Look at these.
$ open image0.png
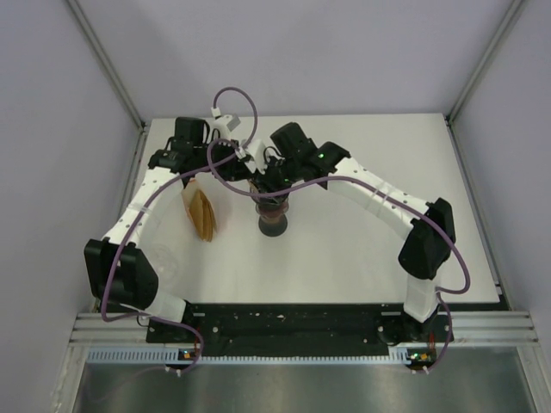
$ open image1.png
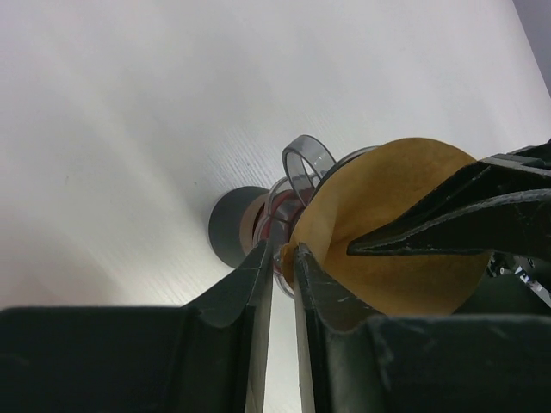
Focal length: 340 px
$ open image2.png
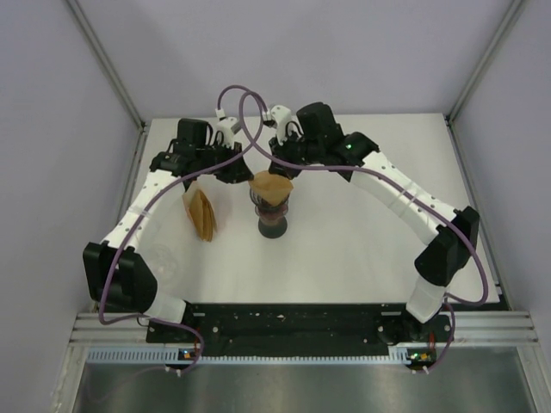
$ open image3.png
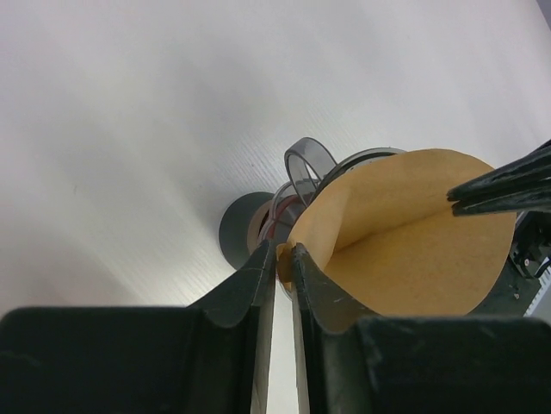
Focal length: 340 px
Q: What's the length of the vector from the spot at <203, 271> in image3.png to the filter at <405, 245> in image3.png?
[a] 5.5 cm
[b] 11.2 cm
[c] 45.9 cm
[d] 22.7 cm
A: d
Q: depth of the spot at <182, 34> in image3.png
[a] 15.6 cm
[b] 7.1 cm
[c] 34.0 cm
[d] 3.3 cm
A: c
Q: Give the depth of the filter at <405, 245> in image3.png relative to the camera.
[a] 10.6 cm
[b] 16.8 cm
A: b
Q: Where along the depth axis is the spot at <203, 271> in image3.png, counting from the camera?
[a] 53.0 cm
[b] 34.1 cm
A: b
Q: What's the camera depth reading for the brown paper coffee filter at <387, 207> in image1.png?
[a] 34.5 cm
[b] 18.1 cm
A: b
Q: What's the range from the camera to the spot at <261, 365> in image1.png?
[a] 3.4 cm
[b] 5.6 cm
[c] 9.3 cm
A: c
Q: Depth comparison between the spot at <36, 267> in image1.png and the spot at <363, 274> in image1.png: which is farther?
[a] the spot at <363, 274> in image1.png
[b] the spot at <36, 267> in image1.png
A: b
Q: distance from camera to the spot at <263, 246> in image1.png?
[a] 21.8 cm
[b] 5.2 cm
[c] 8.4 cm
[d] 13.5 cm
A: d
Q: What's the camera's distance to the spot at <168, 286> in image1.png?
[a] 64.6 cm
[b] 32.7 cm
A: b
